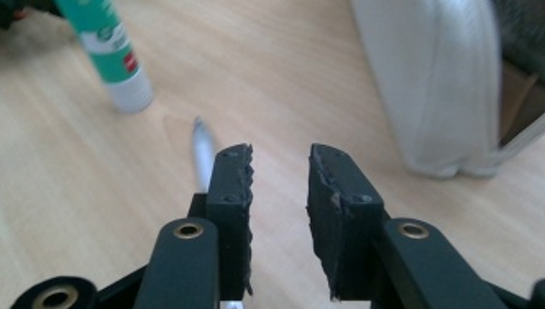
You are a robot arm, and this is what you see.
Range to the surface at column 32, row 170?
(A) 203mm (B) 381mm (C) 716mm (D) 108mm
(A)
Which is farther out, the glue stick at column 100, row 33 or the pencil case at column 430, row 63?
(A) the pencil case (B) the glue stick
(B)
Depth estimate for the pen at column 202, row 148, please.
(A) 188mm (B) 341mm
(A)
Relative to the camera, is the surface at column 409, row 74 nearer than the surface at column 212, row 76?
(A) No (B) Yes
(B)
